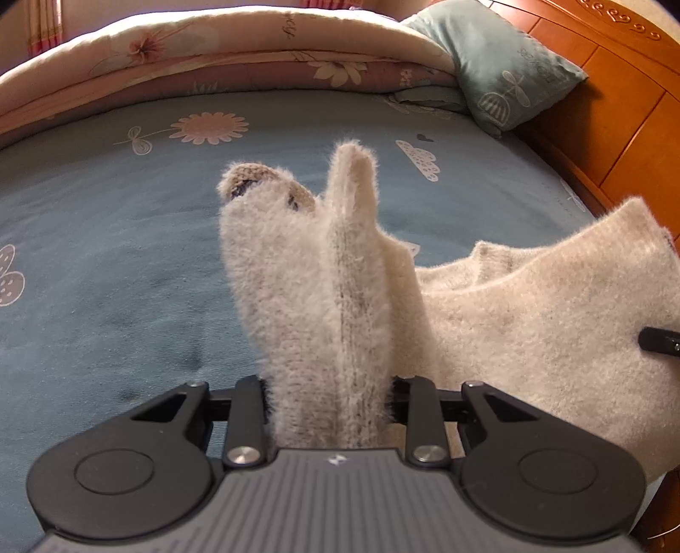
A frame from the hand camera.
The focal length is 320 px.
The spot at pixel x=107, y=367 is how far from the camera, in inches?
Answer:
9.3 inches
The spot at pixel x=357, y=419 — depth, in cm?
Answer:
9.3 centimetres
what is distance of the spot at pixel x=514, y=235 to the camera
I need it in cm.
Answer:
47.2 centimetres
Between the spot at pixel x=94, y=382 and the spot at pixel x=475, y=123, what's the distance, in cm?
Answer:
101.2 centimetres
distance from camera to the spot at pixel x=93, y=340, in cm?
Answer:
24.4 centimetres
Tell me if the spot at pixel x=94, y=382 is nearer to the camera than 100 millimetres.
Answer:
no
